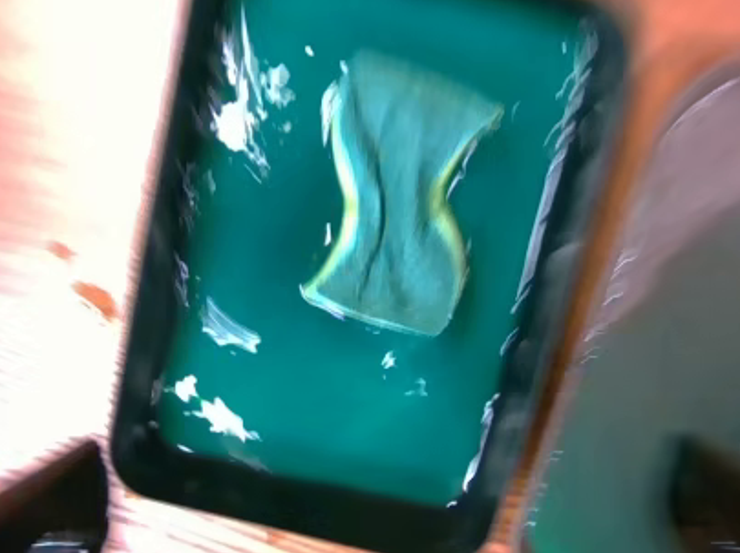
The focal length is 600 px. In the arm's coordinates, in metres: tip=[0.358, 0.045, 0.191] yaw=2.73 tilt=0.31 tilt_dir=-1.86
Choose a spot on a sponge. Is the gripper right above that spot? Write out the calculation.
Sponge: pixel (408, 125)
Going straight down, the gripper lands at: (403, 274)
Gap right in the image ≈ 0.001 m
Gap up in the image ≈ 0.066 m
Image right, in the arm's axes = (cos(yaw), sin(yaw)) = (cos(2.73), sin(2.73)) = (-0.916, 0.400)
Image up, in the arm's axes = (-sin(yaw), cos(yaw)) = (-0.400, -0.916)
Move = gap right · image right + gap up · image up = 0.001 · (-0.916, 0.400) + 0.066 · (-0.400, -0.916) = (-0.027, -0.060) m
Goal = tip + move = (0.358, 0.045) + (-0.027, -0.060) = (0.331, -0.015) m
Distance to move = √((-0.027)² + (-0.060)²) = 0.066 m
Lined up (within 0.02 m)? 0.066 ≥ 0.02, so no
